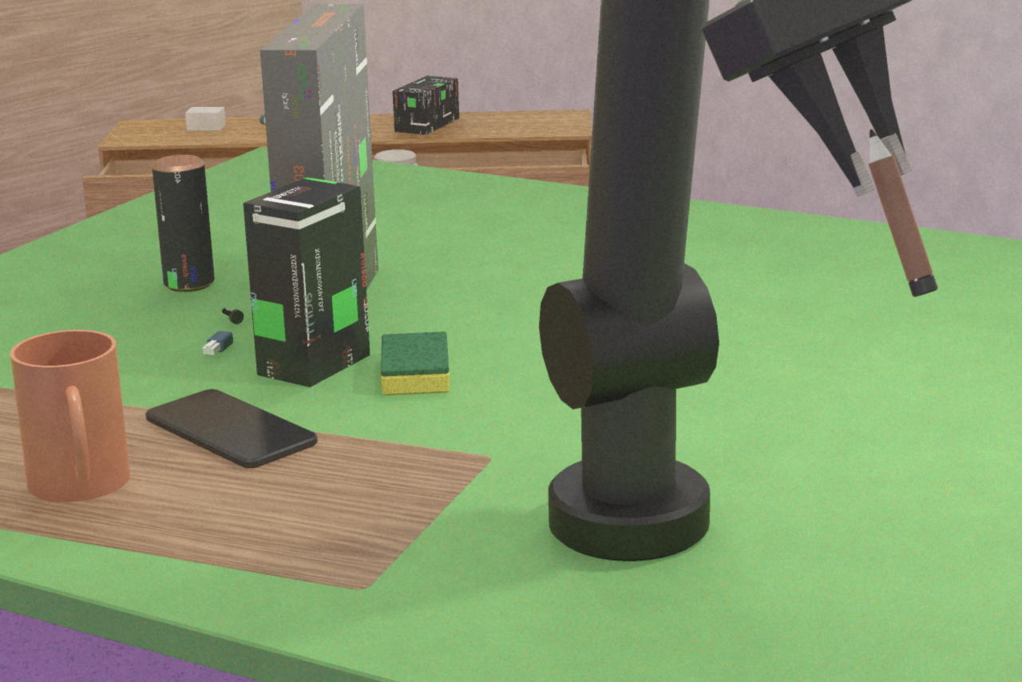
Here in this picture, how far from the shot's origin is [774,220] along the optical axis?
2142 mm

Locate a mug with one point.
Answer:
(70, 415)

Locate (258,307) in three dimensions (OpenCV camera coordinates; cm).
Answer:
(-22.8, -3.1, 171.8)

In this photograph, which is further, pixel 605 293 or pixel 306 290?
pixel 306 290

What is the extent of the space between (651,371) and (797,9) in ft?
1.321

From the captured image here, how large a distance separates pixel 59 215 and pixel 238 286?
3.097m

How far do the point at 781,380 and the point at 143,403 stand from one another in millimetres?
567

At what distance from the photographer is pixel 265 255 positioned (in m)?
1.693

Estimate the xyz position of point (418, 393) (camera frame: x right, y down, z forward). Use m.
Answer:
(-0.082, 0.046, 1.694)

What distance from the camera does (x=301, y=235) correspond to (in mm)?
1666

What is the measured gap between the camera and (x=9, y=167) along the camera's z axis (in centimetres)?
480.5

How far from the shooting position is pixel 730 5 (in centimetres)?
420.5

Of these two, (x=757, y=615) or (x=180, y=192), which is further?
(x=180, y=192)

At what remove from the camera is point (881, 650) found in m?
1.257

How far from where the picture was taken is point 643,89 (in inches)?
49.24

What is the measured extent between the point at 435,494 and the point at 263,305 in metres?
0.310

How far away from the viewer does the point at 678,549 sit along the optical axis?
1.388 meters

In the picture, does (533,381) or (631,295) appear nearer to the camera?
(631,295)

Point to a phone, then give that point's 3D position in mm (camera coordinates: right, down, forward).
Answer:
(231, 428), at (-236, 74, 1613)
